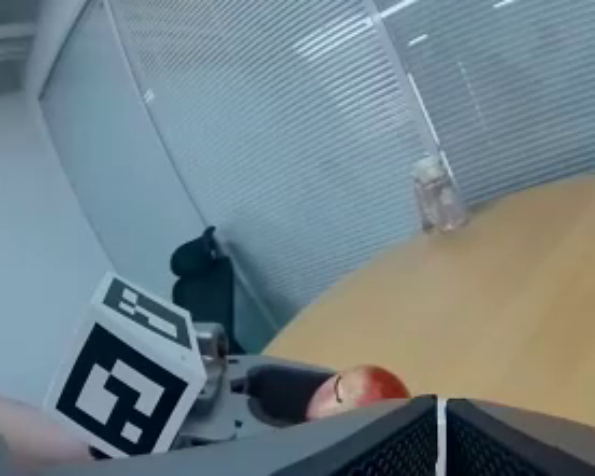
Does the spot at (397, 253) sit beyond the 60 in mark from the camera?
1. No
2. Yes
1.
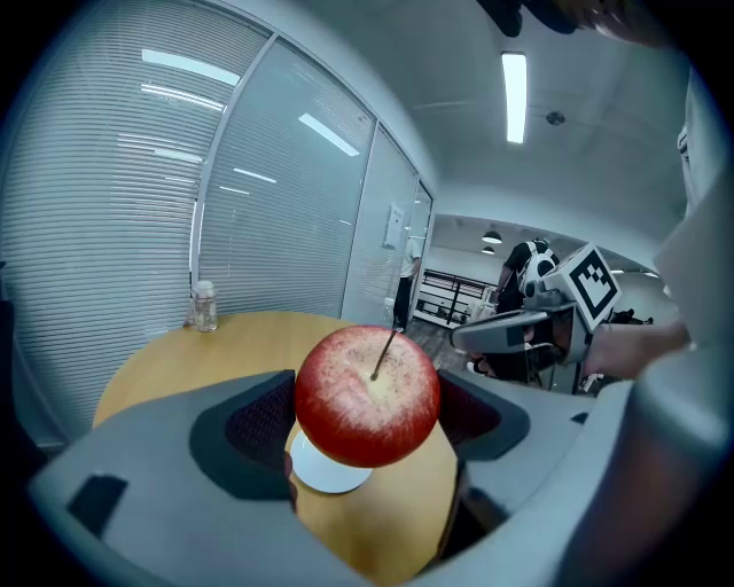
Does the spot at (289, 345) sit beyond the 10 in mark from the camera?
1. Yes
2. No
1.
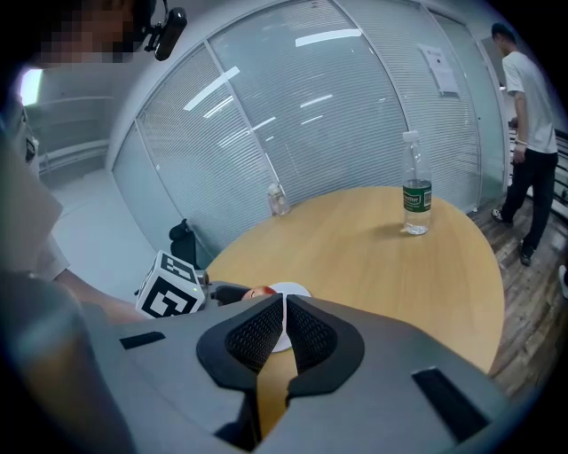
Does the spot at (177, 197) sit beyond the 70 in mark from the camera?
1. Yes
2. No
2.
